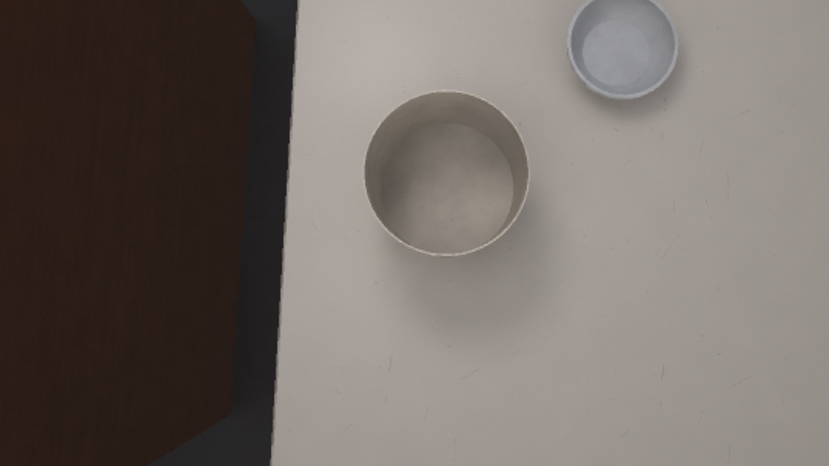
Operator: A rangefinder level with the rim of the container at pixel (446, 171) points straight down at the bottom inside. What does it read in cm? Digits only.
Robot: 9.8
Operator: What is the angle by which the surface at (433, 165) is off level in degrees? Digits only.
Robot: 0
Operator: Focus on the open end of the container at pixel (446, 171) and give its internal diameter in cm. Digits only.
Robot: 10.6
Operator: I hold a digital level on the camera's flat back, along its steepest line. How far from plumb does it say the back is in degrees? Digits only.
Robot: 86
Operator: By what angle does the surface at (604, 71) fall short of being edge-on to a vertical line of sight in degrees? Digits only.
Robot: 89
